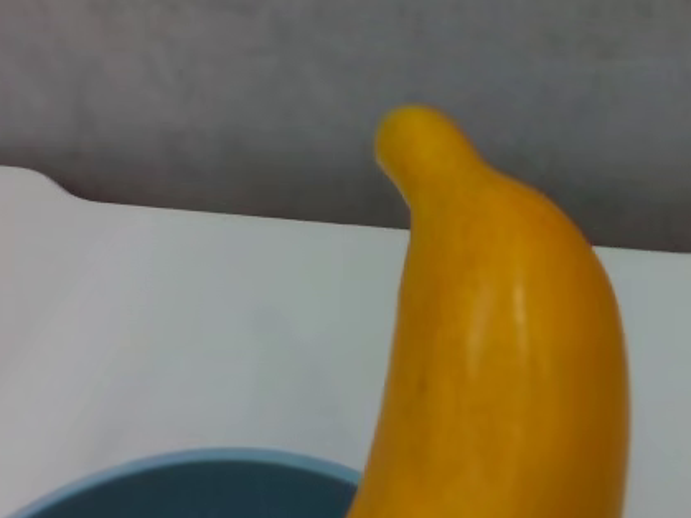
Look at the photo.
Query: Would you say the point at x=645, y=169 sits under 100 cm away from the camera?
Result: yes
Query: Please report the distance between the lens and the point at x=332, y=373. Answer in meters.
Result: 0.420 m
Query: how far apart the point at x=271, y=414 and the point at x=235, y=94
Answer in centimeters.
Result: 18.1 cm
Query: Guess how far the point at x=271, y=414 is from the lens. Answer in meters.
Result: 0.406 m
